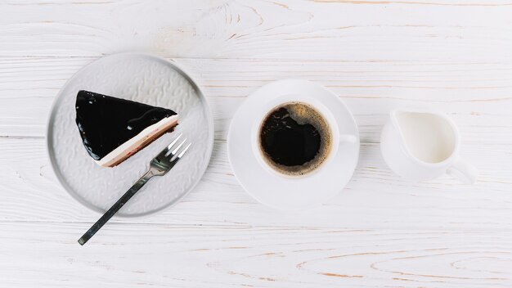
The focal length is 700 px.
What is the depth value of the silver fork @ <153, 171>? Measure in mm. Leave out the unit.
797

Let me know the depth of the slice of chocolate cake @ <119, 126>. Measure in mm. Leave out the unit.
779

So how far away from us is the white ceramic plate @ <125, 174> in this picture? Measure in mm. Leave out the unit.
810

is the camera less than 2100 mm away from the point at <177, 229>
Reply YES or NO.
YES.

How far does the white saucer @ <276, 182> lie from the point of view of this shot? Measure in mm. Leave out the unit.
790

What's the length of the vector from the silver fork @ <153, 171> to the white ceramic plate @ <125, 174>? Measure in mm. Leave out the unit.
37

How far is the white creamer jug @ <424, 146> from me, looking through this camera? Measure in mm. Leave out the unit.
777

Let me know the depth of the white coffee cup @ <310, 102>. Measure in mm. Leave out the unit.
758

